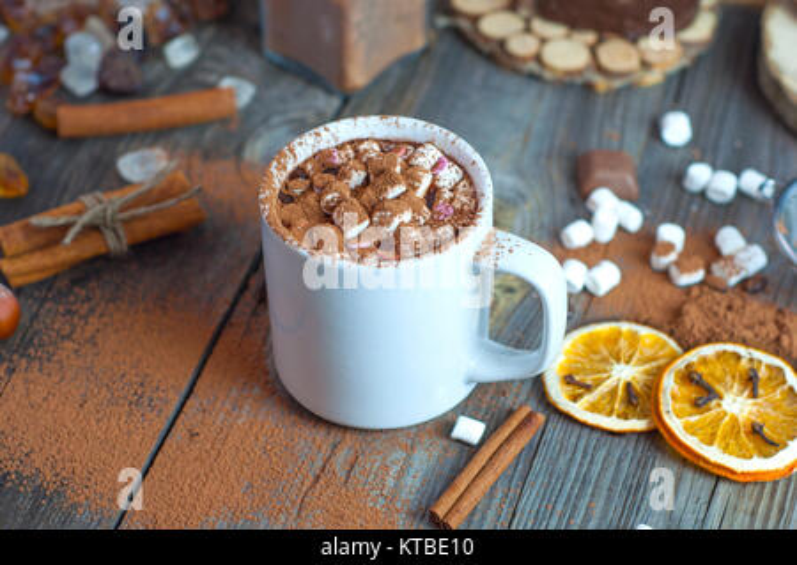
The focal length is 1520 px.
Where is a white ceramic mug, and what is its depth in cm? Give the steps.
Pixel: (402, 319)
Edge pixels: (268, 277), (562, 337)
Apparent size = sqrt((562 - 268)^2 + (337 - 277)^2) = 300 px
Real size: about 11.0 cm
Depth = focal length * real size / apparent size = 1520 * 11.0 / 300 = 55.7 cm
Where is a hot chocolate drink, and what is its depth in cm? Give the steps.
Pixel: (376, 201)
Edge pixels: (277, 206), (477, 197)
Apparent size = sqrt((477 - 277)^2 + (206 - 197)^2) = 200 px
Real size: about 7.3 cm
Depth = focal length * real size / apparent size = 1520 * 7.3 / 200 = 55.5 cm
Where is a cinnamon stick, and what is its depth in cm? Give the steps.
Pixel: (146, 114)
Edge pixels: (59, 124), (234, 103)
Apparent size = sqrt((234 - 59)^2 + (124 - 103)^2) = 176 px
Real size: about 8.2 cm
Depth = focal length * real size / apparent size = 1520 * 8.2 / 176 = 70.8 cm
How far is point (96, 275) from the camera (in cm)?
64.2
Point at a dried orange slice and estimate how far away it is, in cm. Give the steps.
Pixel: (610, 374)
Edge pixels: (551, 402), (677, 344)
Apparent size = sqrt((677 - 551)^2 + (402 - 344)^2) = 139 px
Real size: about 5.5 cm
Depth = focal length * real size / apparent size = 1520 * 5.5 / 139 = 60.1 cm
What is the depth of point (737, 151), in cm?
70.7
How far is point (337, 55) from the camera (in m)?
0.712
